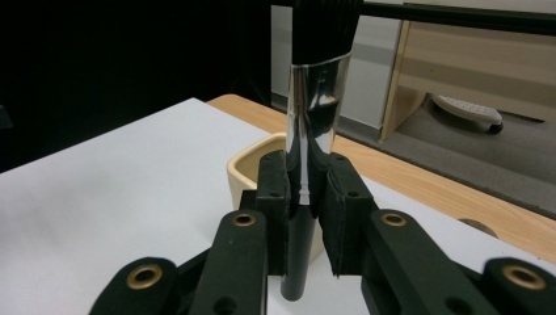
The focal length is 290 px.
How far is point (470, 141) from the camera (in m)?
1.53
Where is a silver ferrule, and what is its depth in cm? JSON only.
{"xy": [317, 80], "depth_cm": 6.6}
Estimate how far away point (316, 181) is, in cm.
7.7
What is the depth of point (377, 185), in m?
0.37
